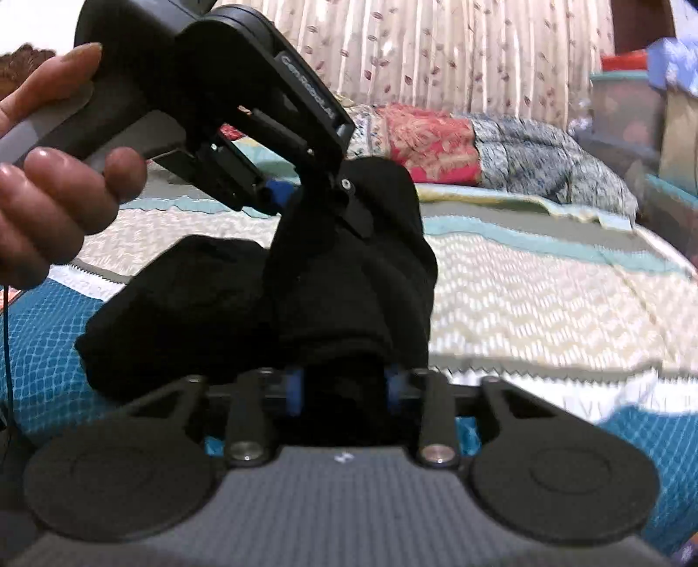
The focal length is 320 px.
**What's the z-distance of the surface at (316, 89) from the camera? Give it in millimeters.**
110 mm

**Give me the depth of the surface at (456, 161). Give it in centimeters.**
70.9 cm

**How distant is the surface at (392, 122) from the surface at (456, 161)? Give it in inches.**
7.7 in

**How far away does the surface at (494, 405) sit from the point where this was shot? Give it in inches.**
2.8 in

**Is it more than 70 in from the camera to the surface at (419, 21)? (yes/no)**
no

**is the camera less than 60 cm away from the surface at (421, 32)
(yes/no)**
no

